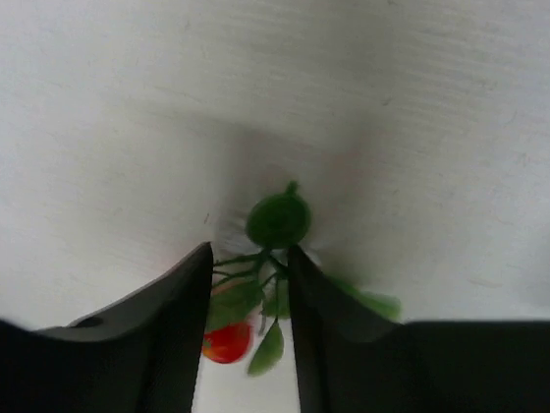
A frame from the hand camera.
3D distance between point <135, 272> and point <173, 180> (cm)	6.6
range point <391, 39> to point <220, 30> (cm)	4.2
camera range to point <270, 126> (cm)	11.2
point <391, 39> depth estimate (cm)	9.0
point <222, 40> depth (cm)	9.9
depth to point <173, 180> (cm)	13.5
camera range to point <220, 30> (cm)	9.7
